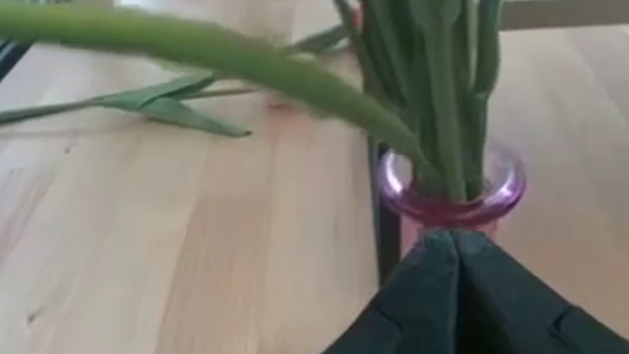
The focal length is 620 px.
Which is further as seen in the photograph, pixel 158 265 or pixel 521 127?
pixel 521 127

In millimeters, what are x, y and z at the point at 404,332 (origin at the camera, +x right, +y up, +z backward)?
(10, -17, -68)

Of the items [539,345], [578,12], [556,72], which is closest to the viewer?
[539,345]

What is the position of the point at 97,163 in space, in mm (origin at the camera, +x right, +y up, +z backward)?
(-135, 9, -407)

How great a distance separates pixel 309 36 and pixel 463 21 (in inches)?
17.08

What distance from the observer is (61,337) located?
0.296m

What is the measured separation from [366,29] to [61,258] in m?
0.281

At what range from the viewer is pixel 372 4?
99 mm

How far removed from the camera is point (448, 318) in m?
0.071

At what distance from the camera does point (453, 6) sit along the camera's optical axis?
0.318 feet

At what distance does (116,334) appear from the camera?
29.4 cm

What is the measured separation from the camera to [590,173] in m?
0.354

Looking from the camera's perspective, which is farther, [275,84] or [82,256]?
[82,256]

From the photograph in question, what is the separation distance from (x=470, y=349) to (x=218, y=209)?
0.286m

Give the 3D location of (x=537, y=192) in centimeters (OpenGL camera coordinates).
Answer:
(13.0, -0.9, -34.4)

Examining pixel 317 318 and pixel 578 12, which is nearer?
pixel 578 12

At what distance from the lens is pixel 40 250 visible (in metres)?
0.346

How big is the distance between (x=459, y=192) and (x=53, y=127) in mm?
386

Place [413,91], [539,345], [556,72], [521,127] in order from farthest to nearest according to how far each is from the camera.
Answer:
[556,72] → [521,127] → [413,91] → [539,345]

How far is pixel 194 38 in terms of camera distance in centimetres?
6.8

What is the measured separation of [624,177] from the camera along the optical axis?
0.347 metres

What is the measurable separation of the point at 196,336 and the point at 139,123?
199mm

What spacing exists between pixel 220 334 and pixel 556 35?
0.384m
